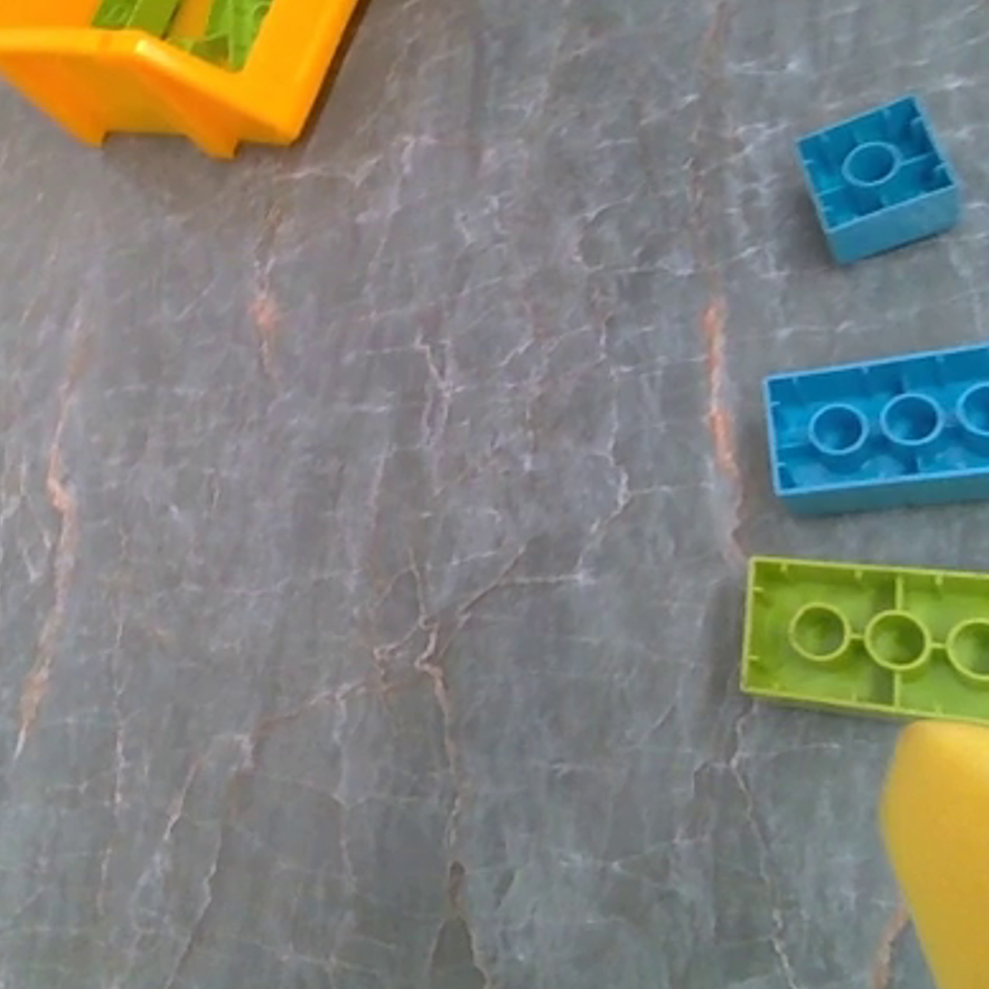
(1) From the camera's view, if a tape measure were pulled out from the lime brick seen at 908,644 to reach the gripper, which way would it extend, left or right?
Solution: Left.
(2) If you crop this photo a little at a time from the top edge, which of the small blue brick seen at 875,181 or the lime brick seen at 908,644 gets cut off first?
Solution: The small blue brick.
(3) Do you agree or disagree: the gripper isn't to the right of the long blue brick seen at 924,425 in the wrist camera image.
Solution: Agree.
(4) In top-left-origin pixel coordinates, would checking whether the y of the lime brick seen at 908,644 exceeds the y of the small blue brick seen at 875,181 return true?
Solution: Yes.
